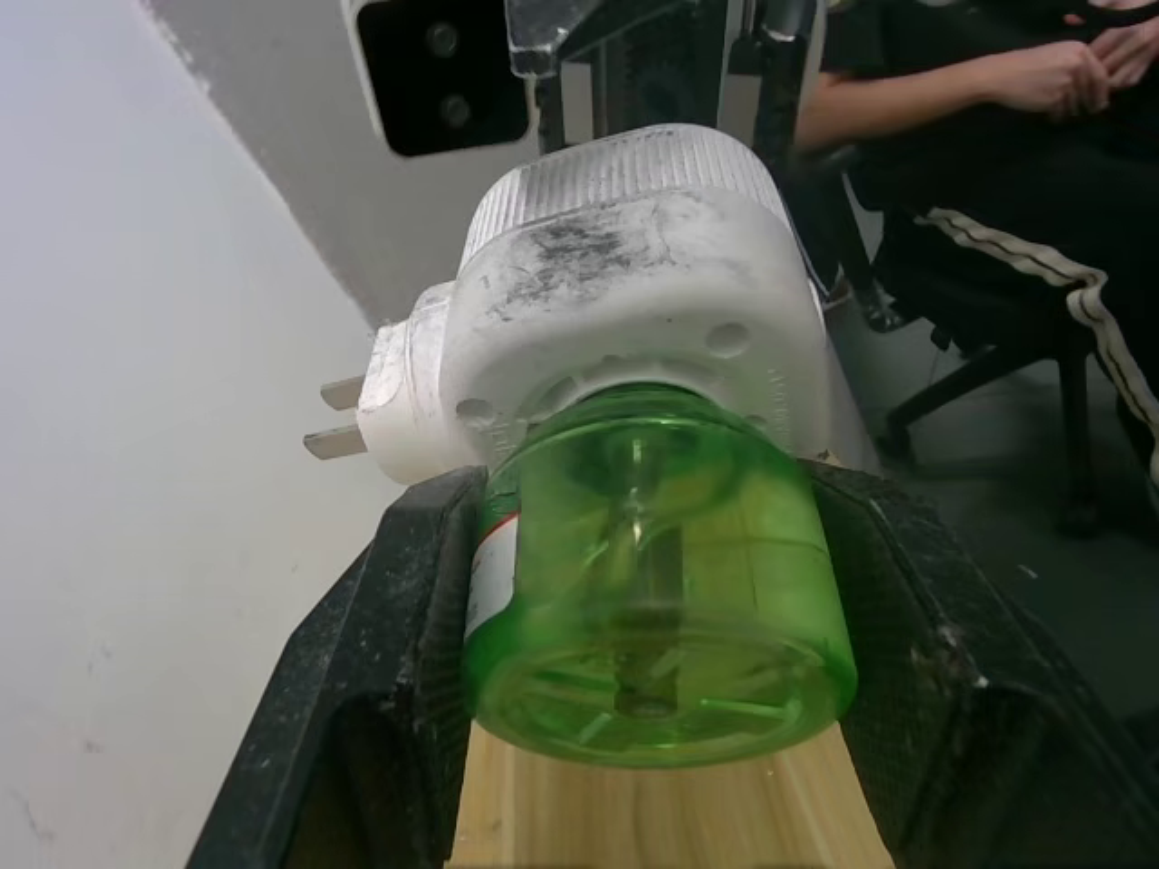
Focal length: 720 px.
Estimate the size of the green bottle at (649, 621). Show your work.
Physical span ≈ 4.5 cm
Edges: (603, 393), (678, 765)
Span in pixels = √((678 − 603)² + (765 − 393)²) = 379 px
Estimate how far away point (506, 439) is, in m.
0.092
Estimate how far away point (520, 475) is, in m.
0.078
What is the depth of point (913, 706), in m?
0.064
